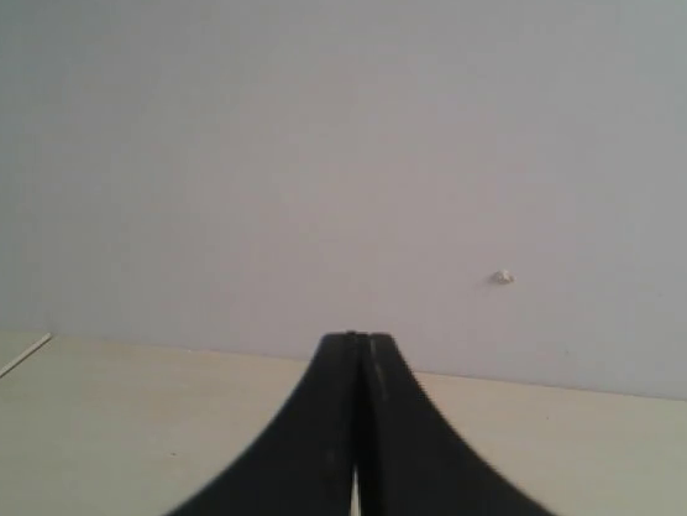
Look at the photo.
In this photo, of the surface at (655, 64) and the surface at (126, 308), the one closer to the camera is the surface at (655, 64).
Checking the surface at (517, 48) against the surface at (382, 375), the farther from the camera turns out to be the surface at (517, 48).
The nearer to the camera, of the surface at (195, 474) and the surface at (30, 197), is the surface at (195, 474).
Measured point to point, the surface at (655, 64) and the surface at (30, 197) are 675 mm apart.
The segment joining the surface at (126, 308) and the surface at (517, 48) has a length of 522 mm.
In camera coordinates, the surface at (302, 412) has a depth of 87 mm.
